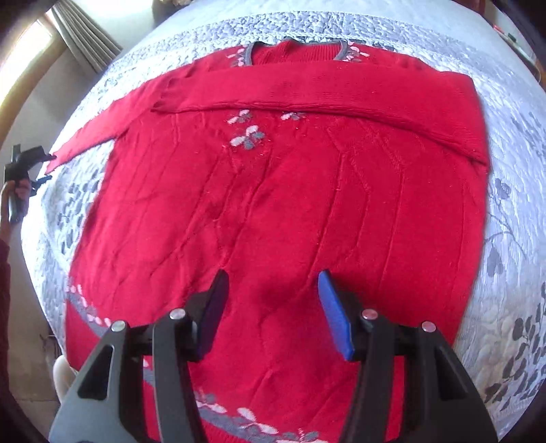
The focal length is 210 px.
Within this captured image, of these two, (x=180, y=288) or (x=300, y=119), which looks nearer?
(x=180, y=288)

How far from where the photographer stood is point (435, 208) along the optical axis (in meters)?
0.12

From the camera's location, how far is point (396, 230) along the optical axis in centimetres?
12.4

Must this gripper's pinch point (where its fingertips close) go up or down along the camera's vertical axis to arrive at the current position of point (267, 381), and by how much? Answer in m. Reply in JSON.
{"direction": "down", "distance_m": 0.068}

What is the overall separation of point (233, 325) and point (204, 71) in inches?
13.57

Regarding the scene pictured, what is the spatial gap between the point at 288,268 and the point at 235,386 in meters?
0.10

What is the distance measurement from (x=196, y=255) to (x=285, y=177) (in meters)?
0.09

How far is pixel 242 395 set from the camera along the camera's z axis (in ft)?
0.36

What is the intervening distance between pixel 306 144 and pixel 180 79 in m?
0.26

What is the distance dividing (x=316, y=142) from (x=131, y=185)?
0.20 m

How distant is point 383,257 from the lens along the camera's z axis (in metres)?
0.12

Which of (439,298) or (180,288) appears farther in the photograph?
(180,288)

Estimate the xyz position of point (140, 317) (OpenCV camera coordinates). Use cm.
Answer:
(-11.7, 8.2, 14.2)

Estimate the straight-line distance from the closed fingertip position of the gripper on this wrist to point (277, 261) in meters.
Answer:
0.01

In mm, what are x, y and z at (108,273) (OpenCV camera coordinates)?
(-173, 52, 163)

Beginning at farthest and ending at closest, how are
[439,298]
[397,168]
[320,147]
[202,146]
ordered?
[202,146]
[320,147]
[397,168]
[439,298]

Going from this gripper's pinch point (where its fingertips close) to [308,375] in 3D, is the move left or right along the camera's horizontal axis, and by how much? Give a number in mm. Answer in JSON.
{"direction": "right", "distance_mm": 21}

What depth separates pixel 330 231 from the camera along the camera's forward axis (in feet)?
0.45

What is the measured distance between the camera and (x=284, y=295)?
0.13 m

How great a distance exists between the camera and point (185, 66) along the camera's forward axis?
27.5 centimetres

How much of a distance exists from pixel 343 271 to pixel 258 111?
0.17 meters

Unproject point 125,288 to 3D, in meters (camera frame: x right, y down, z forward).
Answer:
(-0.139, 0.061, 0.154)

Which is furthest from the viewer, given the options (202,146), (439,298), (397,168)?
(202,146)

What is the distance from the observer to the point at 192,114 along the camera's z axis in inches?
8.52

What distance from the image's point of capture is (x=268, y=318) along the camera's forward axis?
0.413 ft

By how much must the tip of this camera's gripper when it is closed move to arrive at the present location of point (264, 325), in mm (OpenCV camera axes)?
(-7, 30, -5)

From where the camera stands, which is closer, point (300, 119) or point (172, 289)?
point (172, 289)
